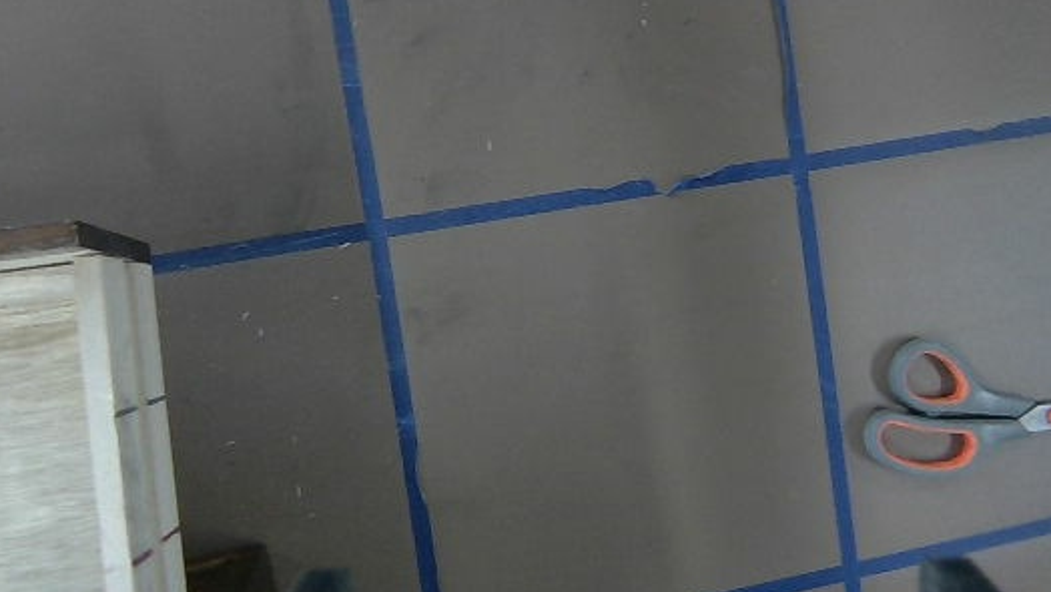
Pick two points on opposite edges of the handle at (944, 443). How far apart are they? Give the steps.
True span ≈ 3.3 cm
Edge pixels: (942, 472), (946, 418)
Span in pixels = √((946 - 942)² + (472 - 418)²) = 54 px
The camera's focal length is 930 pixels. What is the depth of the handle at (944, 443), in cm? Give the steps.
Depth = focal length × true span / span in pixels = 930 × 3.3 / 54 = 56.8 cm
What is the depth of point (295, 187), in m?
0.486
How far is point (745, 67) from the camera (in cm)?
52.0
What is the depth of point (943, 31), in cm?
53.7
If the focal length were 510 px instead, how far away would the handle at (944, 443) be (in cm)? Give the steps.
Depth = focal length × true span / span in pixels = 510 × 3.3 / 54 = 31.2 cm
